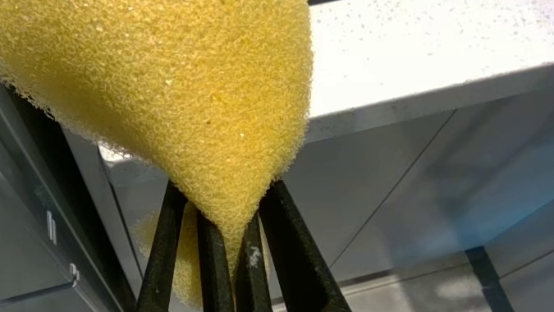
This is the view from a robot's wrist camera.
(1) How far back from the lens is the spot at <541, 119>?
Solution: 59.4 centimetres from the camera.
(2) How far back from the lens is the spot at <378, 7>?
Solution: 45.7 centimetres from the camera.
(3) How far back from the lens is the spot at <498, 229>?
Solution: 106.7 centimetres from the camera.
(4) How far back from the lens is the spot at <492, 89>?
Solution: 45.9 centimetres from the camera.
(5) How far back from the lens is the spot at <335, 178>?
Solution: 55.8 centimetres from the camera.
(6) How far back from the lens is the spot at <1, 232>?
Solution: 35.0 centimetres from the camera.
